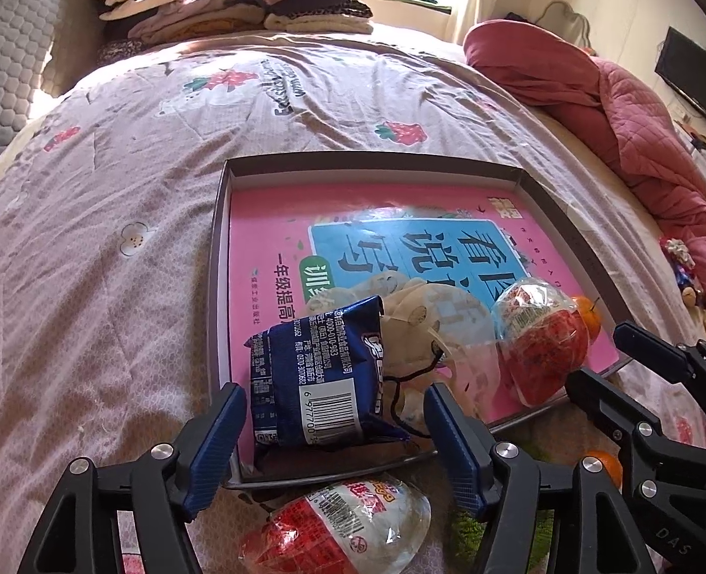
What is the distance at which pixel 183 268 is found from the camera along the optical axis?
0.614 ft

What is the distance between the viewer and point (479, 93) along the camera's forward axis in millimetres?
524

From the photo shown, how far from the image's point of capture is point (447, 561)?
0.10 metres

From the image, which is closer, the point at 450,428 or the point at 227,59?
the point at 450,428

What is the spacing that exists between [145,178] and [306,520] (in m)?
0.29

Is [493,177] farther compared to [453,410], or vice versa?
[493,177]

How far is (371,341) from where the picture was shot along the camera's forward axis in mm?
125

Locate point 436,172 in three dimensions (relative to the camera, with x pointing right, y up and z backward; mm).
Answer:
(80, 109, -276)

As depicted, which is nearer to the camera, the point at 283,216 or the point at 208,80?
the point at 283,216

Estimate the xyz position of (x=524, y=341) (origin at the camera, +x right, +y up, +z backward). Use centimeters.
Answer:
(9.2, -2.8, -14.8)

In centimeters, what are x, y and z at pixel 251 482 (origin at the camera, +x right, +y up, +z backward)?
(-3.8, -7.3, -9.7)

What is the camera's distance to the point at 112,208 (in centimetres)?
20.3

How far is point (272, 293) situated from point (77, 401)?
0.14 meters

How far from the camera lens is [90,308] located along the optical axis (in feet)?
0.49

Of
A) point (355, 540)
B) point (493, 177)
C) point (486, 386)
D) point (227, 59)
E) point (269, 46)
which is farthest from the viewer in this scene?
point (269, 46)

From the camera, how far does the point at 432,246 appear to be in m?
0.23

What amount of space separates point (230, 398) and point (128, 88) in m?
0.58

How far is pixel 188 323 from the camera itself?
163 mm

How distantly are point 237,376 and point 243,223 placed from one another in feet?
0.38

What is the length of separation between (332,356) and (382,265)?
0.339ft

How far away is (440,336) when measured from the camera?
0.14m

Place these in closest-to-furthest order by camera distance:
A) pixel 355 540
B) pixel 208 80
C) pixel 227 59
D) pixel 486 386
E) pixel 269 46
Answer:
pixel 355 540
pixel 486 386
pixel 208 80
pixel 227 59
pixel 269 46
